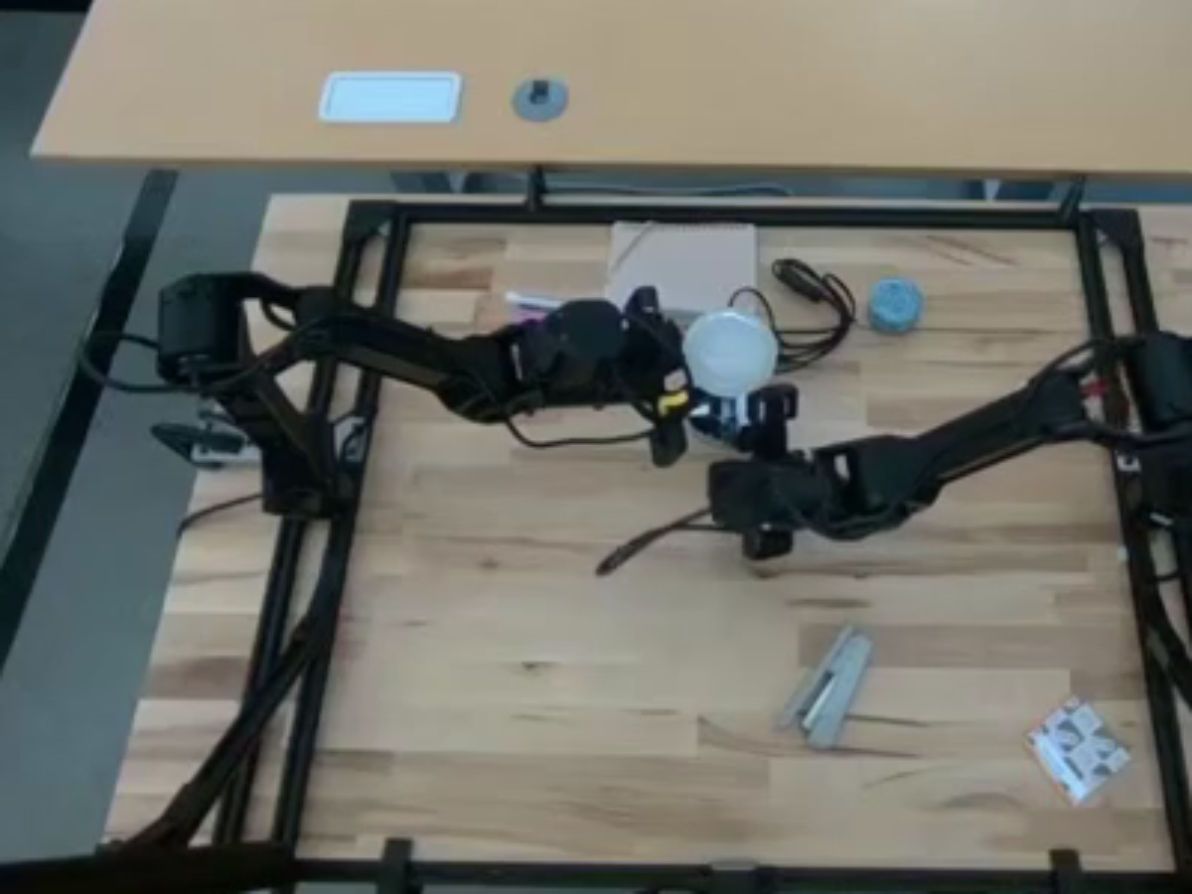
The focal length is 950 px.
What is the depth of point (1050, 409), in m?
0.711
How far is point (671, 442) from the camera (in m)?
0.910
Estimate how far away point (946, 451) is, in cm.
78.1
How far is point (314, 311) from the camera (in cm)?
72.5
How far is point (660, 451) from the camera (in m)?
0.917
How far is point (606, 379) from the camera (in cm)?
91.5
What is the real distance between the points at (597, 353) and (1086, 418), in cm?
40.6
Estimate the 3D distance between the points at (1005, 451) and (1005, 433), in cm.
2.0
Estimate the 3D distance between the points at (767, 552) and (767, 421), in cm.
14.2
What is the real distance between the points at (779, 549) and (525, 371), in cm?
32.6
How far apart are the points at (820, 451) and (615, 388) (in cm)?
20.8
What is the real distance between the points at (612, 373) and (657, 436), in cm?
7.5
